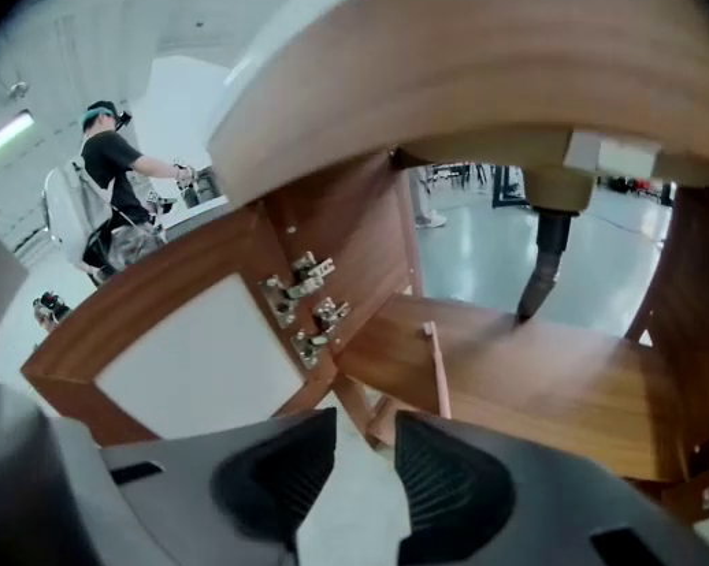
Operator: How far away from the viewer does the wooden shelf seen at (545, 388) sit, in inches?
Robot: Maybe 7.0 in.
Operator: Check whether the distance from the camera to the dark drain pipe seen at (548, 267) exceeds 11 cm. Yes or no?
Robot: yes
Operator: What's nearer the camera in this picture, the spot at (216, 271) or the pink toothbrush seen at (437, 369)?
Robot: Should be the spot at (216, 271).
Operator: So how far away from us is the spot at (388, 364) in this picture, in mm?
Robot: It's roughly 289 mm from the lens.
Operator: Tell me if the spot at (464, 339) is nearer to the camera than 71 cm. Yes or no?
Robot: yes
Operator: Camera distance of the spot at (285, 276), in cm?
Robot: Estimated at 22.2 cm.
